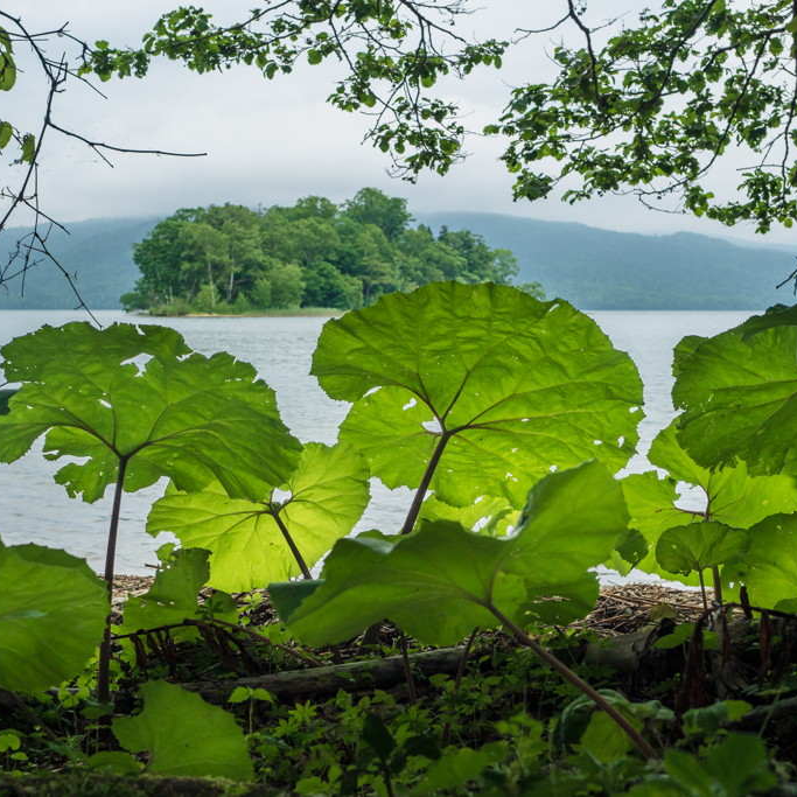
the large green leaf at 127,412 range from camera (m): 2.3
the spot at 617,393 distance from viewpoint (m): 2.5
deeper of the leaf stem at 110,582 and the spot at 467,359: spot at 467,359
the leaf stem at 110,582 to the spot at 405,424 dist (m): 1.1
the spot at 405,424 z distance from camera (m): 2.8
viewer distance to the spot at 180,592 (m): 2.5
